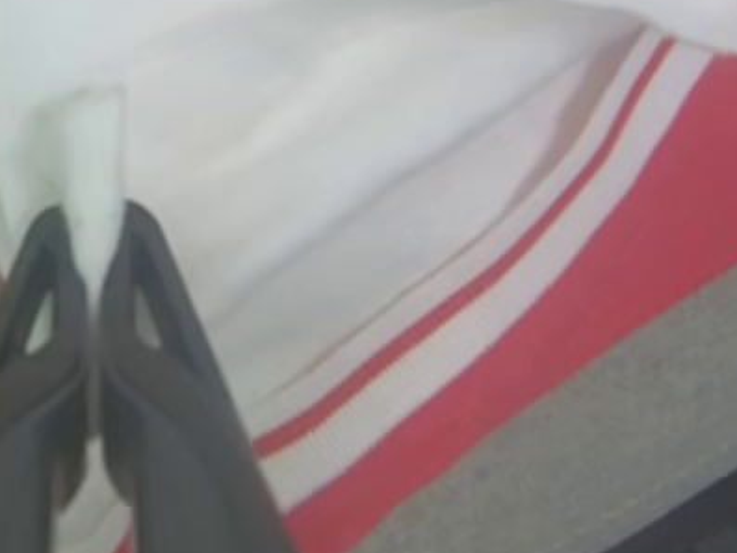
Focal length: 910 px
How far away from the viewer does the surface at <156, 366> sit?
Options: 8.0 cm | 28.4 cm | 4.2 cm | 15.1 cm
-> 8.0 cm
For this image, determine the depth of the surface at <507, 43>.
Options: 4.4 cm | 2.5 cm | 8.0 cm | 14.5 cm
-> 14.5 cm
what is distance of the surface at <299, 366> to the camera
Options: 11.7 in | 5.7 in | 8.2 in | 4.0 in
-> 5.7 in
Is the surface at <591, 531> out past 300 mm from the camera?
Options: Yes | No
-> No
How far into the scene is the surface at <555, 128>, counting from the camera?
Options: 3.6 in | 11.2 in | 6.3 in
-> 6.3 in
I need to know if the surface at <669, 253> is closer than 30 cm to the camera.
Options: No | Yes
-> Yes
